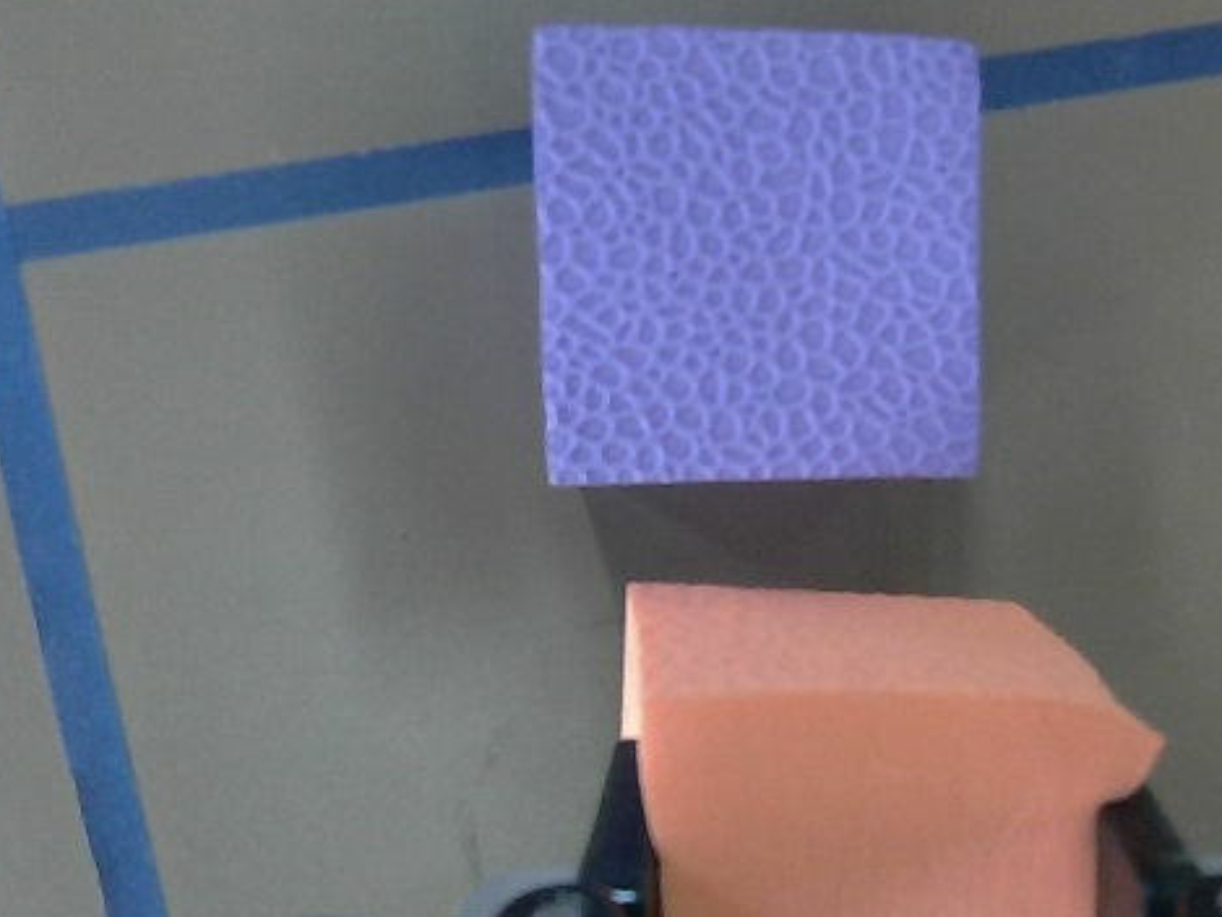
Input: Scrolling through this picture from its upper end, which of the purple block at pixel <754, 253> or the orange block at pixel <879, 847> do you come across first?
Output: the purple block
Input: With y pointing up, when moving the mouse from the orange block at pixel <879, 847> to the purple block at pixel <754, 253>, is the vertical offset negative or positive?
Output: positive
